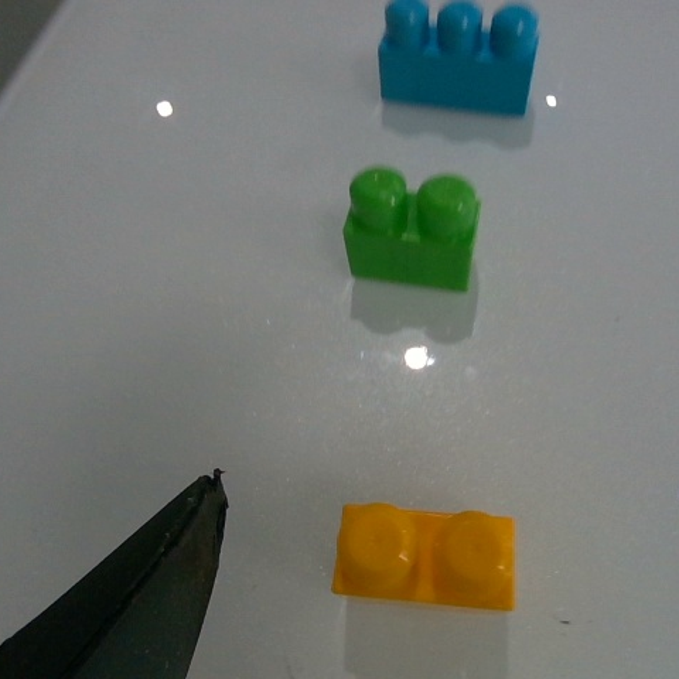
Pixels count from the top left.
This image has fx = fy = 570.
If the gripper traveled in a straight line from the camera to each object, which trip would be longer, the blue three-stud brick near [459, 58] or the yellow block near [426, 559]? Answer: the blue three-stud brick
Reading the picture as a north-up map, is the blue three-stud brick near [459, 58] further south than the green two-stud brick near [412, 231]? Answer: no
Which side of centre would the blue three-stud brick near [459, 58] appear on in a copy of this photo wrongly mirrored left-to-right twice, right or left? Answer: right
